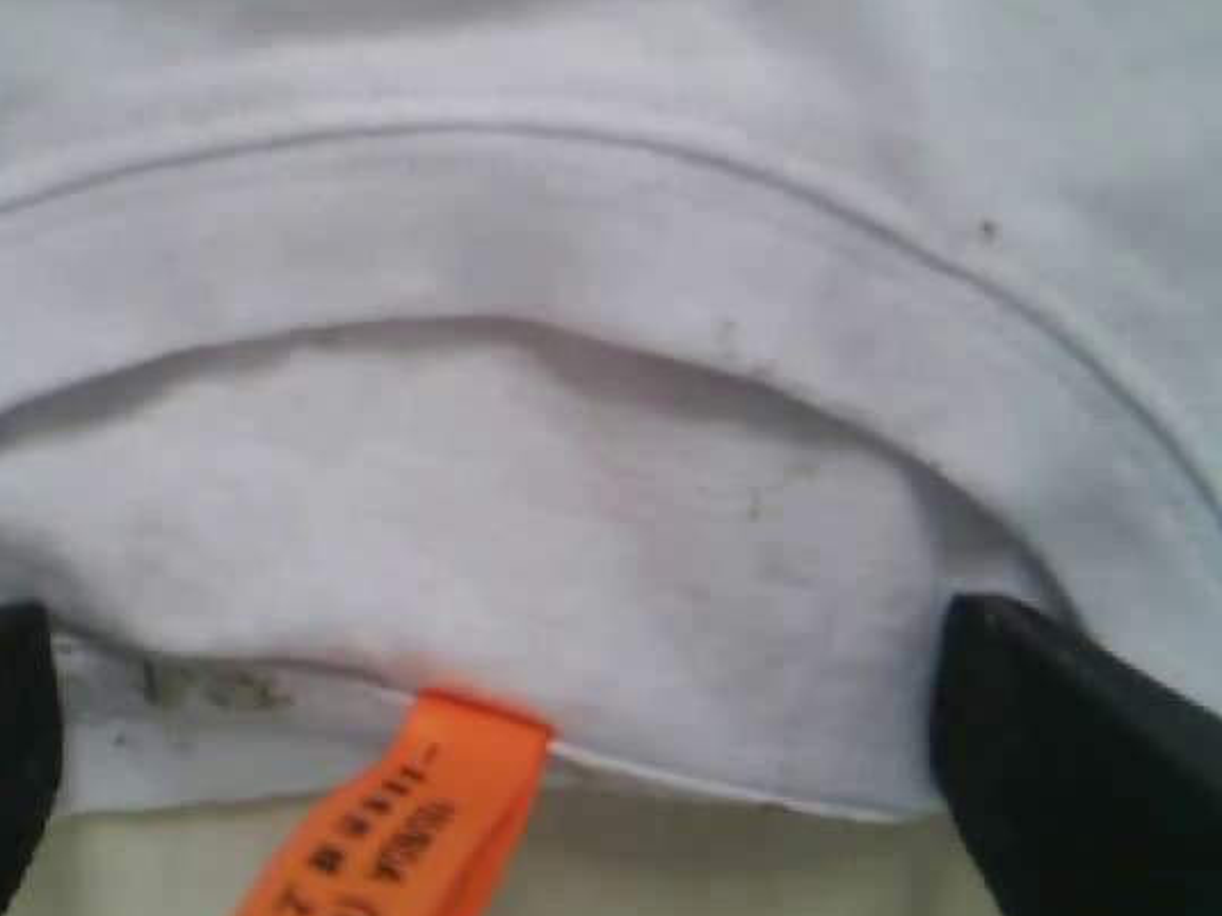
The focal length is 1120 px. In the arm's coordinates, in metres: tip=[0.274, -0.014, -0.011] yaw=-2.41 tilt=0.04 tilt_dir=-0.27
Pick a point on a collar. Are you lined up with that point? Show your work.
Collar: at (492, 499)
Spot straight below the gripper: (502, 680)
Error right in the picture ≈ -0.002 m
Error up in the picture ≈ 0.020 m
Picture right, in the arm's axes = (cos(yaw), sin(yaw)) = (cos(-2.41), sin(-2.41)) = (-0.744, -0.668)
Picture up, in the arm's axes = (-sin(yaw), cos(yaw)) = (0.668, -0.744)
Move = error right · picture right + error up · picture up = -0.002 · (-0.744, -0.668) + 0.020 · (0.668, -0.744) = (0.015, -0.014) m
Goal = tip + move = (0.274, -0.014) + (0.015, -0.014) = (0.289, -0.028) m
Distance to move = √(0.015² + (-0.014)²) = 0.021 m
Lined up (within 0.02 m)? 0.021 ≥ 0.02, so no
